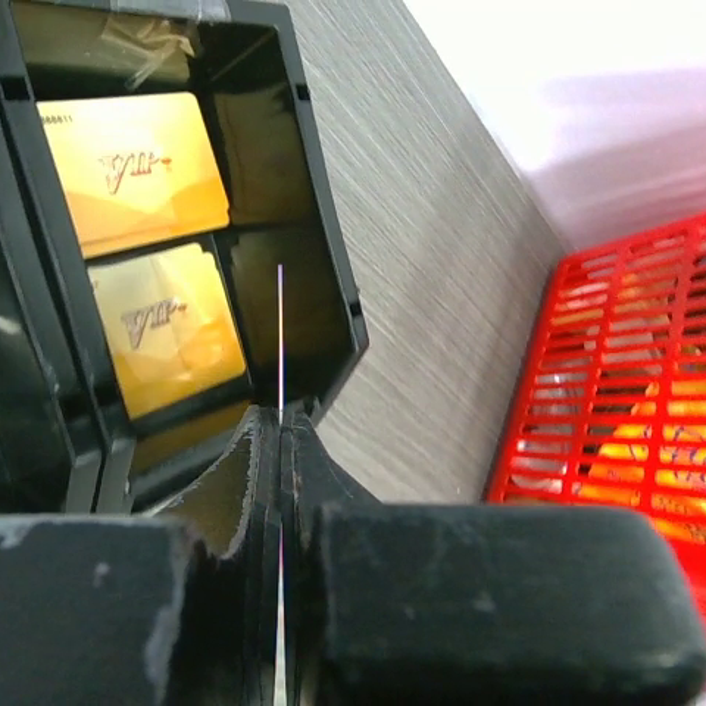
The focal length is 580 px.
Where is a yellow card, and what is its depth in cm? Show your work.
Pixel: (134, 158)
Endpoints: (119, 97), (153, 242)
Size in the image = sqrt((153 - 119)**2 + (242 - 97)**2) = 149 px
True size ~ 6.0 cm
Distance = focal length * true size / size in the image = 580 * 6.0 / 149 = 23.4 cm
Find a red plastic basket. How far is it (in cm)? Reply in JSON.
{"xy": [634, 415], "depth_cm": 37.1}
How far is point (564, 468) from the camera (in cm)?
39.1
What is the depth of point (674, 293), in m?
0.400
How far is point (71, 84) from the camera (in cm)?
22.1
